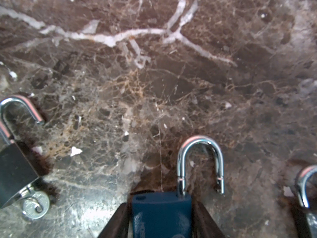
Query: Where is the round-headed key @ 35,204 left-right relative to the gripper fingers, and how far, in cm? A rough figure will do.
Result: left by 8 centimeters
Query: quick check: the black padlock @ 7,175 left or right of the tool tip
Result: left
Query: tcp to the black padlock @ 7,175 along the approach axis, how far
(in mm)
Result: 7 millimeters
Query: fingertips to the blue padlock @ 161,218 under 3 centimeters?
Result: yes
